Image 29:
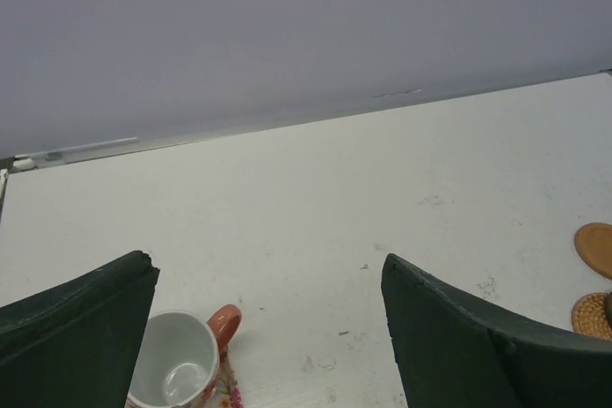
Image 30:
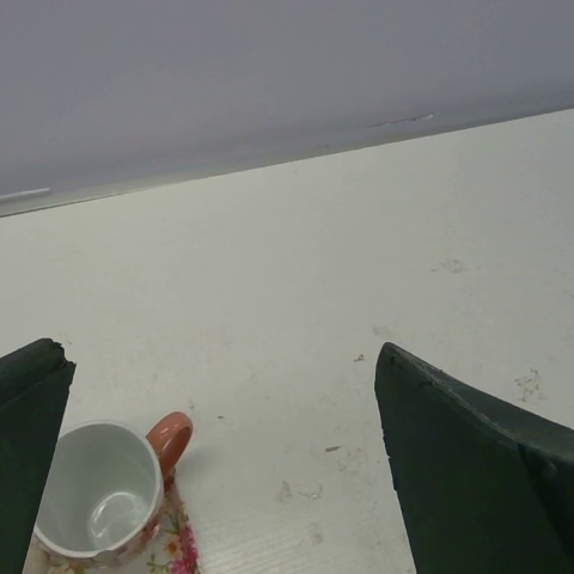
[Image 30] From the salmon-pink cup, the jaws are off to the right as seen in the photo.
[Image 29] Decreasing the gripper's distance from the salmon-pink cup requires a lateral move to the left.
